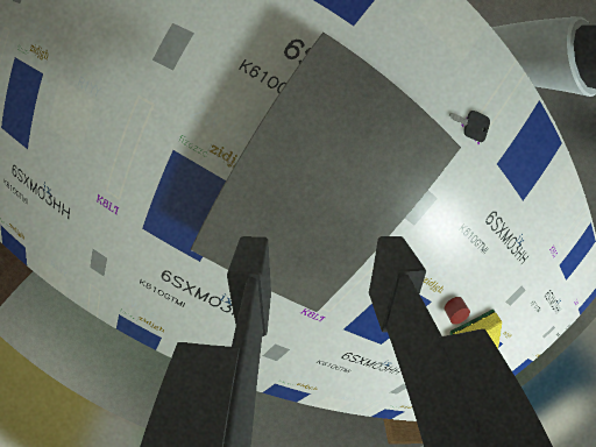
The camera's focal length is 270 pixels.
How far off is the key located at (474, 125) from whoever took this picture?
about 0.190 m
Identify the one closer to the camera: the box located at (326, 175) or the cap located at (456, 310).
the box
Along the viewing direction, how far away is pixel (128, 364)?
about 1.852 m
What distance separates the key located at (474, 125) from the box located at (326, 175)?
about 0.143 m
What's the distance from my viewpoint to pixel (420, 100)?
about 0.186 m
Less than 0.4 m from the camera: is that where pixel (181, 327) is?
yes
